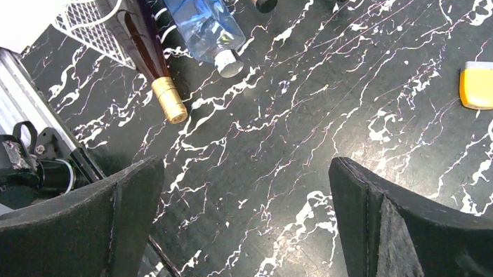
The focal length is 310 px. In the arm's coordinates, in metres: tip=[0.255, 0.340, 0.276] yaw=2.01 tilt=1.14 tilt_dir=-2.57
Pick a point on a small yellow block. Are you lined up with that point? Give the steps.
Small yellow block: at (483, 85)
Going straight down, the gripper lands at: (311, 188)
Error right in the image ≈ 0.203 m
Error up in the image ≈ 0.108 m
Image right, in the arm's axes = (cos(yaw), sin(yaw)) = (cos(2.01), sin(2.01)) = (-0.425, 0.905)
Image up, in the arm's axes = (-sin(yaw), cos(yaw)) = (-0.905, -0.425)
Move = error right × image right + error up × image up = 0.203 × (-0.425, 0.905) + 0.108 × (-0.905, -0.425) = (-0.184, 0.138) m
Target = tip + move = (0.255, 0.340) + (-0.184, 0.138) = (0.071, 0.478) m
Distance to move = √((-0.184)² + 0.138²) = 0.230 m
Lined up (within 0.02 m)? 0.230 ≥ 0.02, so no
